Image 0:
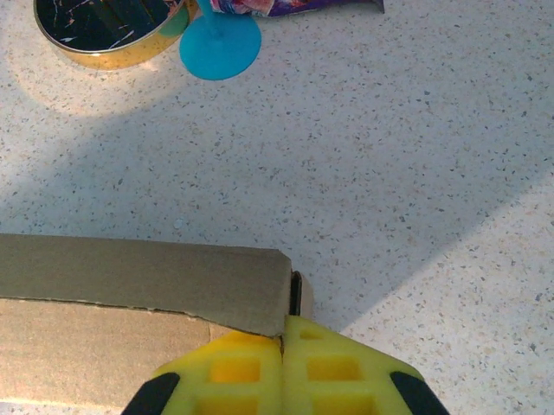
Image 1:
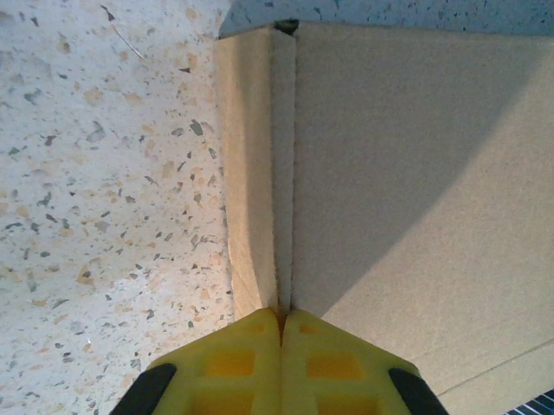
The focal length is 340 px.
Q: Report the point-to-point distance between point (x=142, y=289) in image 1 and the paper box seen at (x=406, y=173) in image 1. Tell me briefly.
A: About 8.5 centimetres, straight-line.
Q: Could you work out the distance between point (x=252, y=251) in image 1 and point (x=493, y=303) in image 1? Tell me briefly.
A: roughly 11.4 centimetres
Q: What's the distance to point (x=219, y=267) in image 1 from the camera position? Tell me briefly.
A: Somewhere near 12.1 centimetres.
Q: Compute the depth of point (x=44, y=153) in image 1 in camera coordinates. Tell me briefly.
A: Depth: 7.7 centimetres.
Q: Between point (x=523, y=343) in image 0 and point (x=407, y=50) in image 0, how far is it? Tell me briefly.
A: Close to 23.2 centimetres.
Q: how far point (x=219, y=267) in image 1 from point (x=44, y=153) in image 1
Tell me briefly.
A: Somewhere around 6.4 centimetres.
